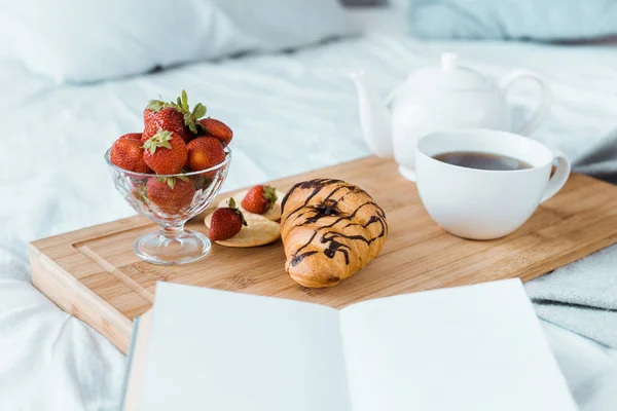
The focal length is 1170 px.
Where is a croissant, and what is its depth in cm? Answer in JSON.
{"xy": [329, 231], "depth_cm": 98.8}
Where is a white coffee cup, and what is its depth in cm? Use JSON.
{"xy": [483, 187], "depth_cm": 105.8}
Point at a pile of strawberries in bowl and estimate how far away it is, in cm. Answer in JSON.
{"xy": [171, 175], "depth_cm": 97.0}
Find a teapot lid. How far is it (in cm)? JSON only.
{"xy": [449, 75], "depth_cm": 120.9}
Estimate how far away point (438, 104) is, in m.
1.197
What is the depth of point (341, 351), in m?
0.880
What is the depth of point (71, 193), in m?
1.237
